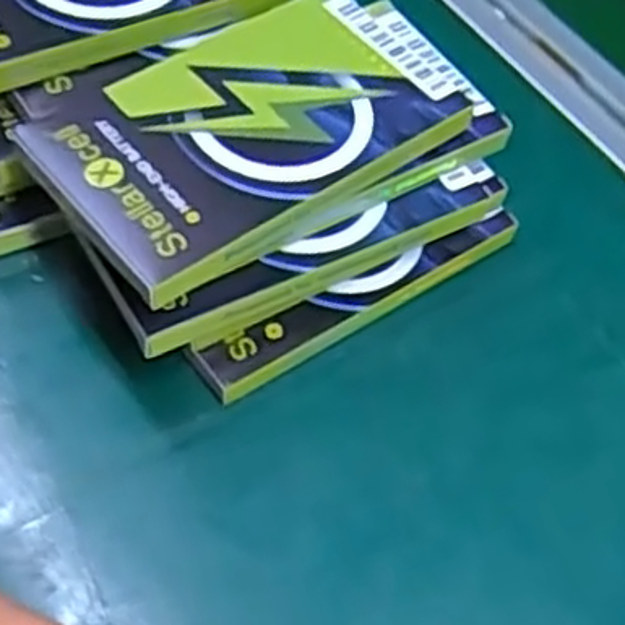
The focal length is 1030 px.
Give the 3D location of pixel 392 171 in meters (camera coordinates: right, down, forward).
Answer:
(0.027, -0.047, 0.347)

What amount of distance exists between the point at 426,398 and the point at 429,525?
47mm

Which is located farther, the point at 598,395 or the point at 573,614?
the point at 598,395

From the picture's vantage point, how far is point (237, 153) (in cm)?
33.3

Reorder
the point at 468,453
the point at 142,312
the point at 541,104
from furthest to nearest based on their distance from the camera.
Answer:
the point at 541,104, the point at 468,453, the point at 142,312

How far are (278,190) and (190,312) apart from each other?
47 millimetres

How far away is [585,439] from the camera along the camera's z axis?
355mm

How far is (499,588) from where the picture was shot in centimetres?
32.1

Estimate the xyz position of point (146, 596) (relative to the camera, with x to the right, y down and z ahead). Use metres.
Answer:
(-0.050, 0.086, 0.309)

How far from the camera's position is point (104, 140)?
32.7 centimetres

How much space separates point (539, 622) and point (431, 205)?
14.5cm

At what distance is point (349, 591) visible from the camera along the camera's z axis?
1.032ft

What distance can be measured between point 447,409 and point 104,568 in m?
0.127

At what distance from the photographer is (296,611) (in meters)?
0.310

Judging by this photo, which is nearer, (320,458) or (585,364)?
(320,458)

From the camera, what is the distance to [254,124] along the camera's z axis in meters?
0.339

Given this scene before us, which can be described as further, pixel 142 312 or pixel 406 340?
pixel 406 340

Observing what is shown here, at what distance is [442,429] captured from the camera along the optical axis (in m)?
0.350

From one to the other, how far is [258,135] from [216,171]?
21 mm

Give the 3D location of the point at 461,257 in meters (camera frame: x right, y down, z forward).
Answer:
(0.055, -0.020, 0.384)

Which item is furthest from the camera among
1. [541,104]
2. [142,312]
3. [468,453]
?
[541,104]

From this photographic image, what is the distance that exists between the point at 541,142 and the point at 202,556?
0.736ft

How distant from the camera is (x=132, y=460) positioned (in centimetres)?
33.5
